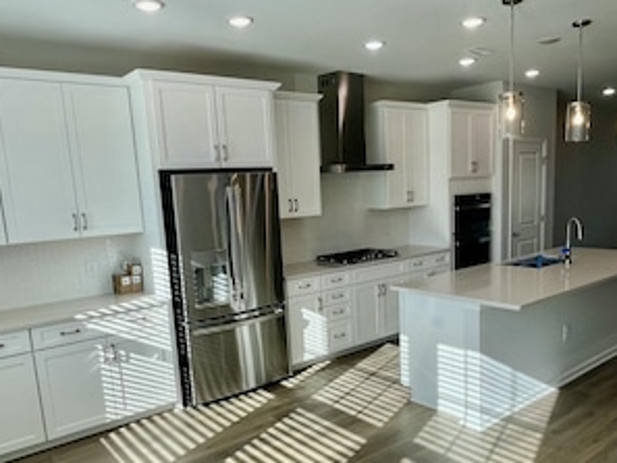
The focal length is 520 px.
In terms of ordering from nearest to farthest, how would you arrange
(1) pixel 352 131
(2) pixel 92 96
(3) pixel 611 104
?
(2) pixel 92 96
(1) pixel 352 131
(3) pixel 611 104

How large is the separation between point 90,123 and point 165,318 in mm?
1454

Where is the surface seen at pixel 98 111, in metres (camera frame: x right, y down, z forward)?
(-1.44, -0.81, 3.84)

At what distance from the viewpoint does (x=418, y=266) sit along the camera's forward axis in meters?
5.40

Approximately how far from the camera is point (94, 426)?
11.7ft

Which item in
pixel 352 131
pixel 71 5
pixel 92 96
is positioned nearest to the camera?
pixel 71 5

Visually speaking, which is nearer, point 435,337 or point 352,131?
point 435,337

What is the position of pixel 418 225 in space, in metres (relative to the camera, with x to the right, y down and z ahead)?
(1.29, -0.04, 5.99)

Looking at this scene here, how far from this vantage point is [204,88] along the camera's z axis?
405cm

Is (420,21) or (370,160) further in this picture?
(370,160)

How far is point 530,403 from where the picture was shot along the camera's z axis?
3.66 m

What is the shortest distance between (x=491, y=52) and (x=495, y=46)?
0.23m

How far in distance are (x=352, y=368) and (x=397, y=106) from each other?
106 inches

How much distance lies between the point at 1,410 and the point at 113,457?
73 centimetres

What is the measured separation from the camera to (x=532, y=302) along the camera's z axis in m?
3.04

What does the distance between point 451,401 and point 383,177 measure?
2.67 meters

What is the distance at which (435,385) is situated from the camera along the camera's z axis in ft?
12.0

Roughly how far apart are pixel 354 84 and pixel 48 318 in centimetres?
338

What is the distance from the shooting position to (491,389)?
3.41 metres

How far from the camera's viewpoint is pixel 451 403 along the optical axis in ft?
11.7

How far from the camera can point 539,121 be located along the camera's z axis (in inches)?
259

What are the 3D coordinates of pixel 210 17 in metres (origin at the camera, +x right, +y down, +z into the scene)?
(-0.60, -1.32, 3.49)
